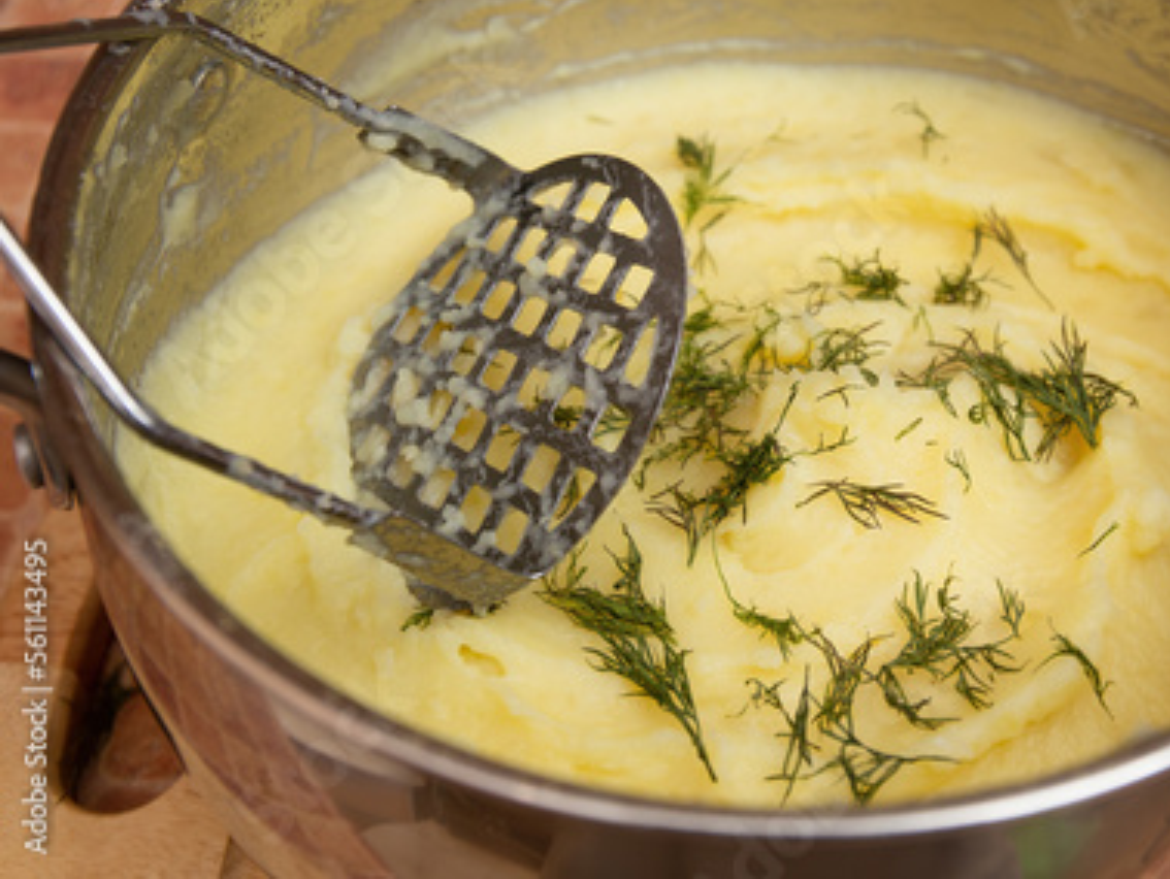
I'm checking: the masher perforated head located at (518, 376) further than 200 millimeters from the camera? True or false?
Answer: true
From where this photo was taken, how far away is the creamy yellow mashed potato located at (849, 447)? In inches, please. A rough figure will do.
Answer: 17 inches, roughly.
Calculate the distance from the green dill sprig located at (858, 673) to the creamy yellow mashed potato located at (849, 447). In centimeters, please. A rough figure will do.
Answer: About 4 centimeters.
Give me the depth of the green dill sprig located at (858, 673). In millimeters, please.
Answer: 394 millimeters from the camera.
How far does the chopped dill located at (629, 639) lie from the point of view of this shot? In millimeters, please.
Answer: I'd estimate 402 millimeters.
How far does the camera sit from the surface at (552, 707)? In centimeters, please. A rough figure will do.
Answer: Approximately 40 centimeters.
